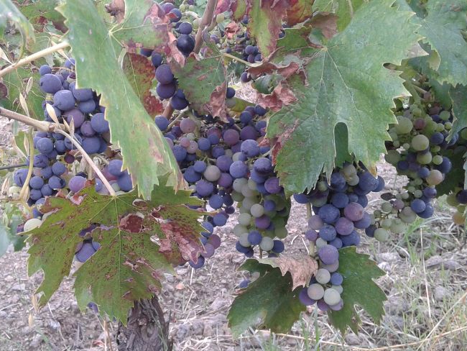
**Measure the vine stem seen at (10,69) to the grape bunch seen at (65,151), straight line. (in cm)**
My estimate is 12.2 cm.

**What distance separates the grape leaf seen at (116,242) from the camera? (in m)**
The depth is 0.607 m.

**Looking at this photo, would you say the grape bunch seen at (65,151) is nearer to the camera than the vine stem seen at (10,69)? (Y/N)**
N.

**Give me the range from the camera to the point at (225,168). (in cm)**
The depth is 67.0 cm.

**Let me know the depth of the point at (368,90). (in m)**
The camera is 0.560 m from the point at (368,90).

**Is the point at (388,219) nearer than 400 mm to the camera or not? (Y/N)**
N.

